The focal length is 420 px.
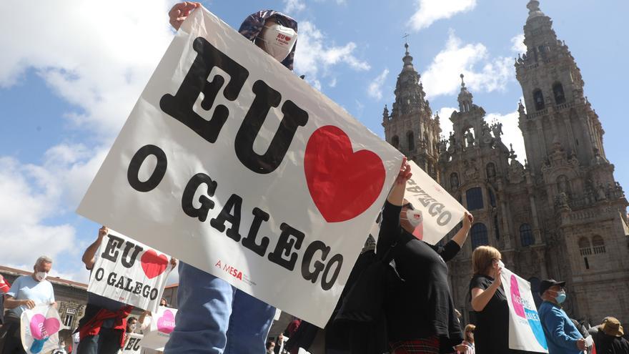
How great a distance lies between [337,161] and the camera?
2709mm

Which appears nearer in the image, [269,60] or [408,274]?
[269,60]

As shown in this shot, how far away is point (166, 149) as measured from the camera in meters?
2.09

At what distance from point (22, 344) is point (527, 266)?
3025 cm

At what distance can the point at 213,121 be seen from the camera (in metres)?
2.26

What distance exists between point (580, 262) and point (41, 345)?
27569 millimetres

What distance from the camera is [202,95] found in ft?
7.40

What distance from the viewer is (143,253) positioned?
20.8 ft

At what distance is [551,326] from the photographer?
198 inches

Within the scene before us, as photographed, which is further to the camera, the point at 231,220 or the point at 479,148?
the point at 479,148

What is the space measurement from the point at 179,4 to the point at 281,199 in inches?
48.7

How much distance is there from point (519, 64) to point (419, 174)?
35.6 metres

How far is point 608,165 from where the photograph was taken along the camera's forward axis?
28094 mm

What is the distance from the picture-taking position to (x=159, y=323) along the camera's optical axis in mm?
7914

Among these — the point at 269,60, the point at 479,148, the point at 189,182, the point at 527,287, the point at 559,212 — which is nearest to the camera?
the point at 189,182

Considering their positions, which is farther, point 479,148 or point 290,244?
point 479,148

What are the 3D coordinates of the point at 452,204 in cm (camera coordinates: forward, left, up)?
(489, -160, -31)

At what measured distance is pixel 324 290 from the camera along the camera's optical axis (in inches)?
95.4

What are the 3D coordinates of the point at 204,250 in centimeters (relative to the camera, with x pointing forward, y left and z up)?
(206, 53, -36)

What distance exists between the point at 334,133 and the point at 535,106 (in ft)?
115

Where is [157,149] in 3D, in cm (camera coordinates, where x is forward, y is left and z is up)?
(206, 76, 13)

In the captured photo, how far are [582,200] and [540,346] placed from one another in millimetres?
27091

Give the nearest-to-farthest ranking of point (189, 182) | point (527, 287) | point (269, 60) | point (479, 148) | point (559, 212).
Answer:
1. point (189, 182)
2. point (269, 60)
3. point (527, 287)
4. point (559, 212)
5. point (479, 148)
